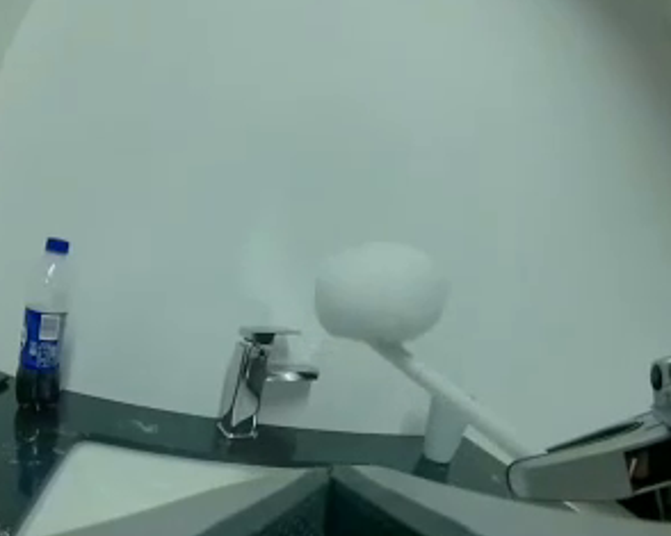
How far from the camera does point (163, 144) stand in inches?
21.40

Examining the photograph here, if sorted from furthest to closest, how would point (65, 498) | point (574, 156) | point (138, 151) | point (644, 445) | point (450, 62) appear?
point (574, 156) → point (450, 62) → point (138, 151) → point (65, 498) → point (644, 445)

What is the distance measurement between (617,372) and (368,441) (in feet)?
3.31

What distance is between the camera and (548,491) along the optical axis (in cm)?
16.2

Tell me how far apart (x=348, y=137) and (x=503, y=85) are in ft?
1.60

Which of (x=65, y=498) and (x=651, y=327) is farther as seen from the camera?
(x=651, y=327)

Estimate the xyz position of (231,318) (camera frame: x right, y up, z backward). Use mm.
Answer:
(-183, -87, -587)

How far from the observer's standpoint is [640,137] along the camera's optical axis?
1.07 meters

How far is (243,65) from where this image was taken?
586mm

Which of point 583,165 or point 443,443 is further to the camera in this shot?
point 583,165

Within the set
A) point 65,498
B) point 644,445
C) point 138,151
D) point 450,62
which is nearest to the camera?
point 644,445

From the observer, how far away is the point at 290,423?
61.7 cm

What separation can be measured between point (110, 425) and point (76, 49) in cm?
64.9

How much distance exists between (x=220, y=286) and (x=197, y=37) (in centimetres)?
46.4

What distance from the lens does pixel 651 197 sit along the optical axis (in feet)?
3.58

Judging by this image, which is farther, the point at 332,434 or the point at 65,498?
the point at 332,434

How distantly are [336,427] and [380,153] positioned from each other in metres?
0.56

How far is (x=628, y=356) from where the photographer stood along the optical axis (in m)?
1.02

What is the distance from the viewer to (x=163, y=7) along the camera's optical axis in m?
0.53

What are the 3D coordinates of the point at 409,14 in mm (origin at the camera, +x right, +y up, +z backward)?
(171, 595, -707)

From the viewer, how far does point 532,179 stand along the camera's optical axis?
827mm

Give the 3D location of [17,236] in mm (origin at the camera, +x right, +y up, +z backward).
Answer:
(-532, 64, -458)

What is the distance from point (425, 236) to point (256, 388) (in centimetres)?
45.4
